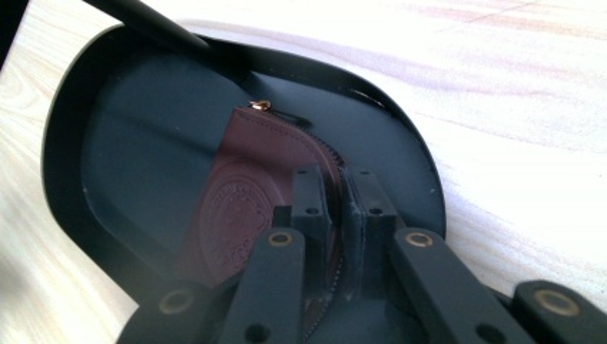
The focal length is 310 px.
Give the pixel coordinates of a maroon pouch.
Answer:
(236,194)

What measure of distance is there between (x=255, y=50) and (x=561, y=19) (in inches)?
5.44

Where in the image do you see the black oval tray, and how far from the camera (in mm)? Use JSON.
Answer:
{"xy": [100, 144], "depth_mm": 258}

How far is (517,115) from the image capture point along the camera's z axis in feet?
0.428

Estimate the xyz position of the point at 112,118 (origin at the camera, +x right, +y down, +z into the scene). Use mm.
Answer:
(-157, -44, 255)

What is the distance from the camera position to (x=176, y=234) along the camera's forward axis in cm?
20.5

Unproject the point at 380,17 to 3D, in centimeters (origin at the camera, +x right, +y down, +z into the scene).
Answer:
(4.1, -8.1, 16.4)

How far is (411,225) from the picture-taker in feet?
0.465

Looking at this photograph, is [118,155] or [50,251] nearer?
[118,155]

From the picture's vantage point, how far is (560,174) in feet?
0.398

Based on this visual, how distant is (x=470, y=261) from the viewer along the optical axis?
13.1 centimetres

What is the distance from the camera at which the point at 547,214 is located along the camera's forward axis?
0.121 m

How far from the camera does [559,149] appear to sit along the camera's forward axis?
4.83 inches

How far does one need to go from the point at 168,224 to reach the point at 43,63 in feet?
0.860

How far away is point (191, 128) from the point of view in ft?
0.695

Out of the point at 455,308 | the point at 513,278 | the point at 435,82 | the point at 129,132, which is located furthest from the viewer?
the point at 129,132

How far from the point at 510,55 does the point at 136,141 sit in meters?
0.242

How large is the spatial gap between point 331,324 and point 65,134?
254mm

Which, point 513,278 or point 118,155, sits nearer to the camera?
point 513,278
